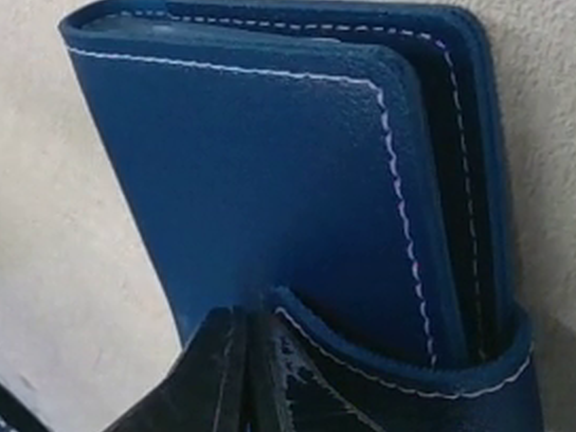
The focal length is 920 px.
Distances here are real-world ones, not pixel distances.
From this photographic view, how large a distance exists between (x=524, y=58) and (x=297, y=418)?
48 millimetres

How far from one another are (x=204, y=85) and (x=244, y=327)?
0.034 meters

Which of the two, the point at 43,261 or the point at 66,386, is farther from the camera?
the point at 66,386

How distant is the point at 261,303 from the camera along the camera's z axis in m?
0.148

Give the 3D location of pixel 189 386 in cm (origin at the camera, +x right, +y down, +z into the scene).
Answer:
(-1.1, 1.9, 10.4)

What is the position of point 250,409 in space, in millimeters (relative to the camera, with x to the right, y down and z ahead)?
(-4, 22, 107)

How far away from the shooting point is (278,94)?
117 mm

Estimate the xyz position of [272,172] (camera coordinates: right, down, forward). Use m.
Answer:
(-0.002, -0.006, 0.127)

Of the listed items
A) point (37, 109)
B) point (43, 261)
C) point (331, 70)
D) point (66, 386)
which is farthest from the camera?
point (66, 386)

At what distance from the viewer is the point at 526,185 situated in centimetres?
11.7

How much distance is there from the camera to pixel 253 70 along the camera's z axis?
0.386 feet

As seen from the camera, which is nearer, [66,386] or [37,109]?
[37,109]

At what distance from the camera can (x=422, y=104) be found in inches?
4.24

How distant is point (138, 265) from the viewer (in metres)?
0.209

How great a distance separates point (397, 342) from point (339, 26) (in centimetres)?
4.3

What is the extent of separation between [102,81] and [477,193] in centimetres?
6.3

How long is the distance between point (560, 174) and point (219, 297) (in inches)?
2.63

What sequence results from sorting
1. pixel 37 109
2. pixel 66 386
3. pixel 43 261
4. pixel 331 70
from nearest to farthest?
pixel 331 70 → pixel 37 109 → pixel 43 261 → pixel 66 386

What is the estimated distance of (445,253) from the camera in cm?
11.6

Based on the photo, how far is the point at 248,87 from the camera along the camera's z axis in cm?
12.0

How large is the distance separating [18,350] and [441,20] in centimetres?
24.1

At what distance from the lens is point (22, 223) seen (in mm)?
248
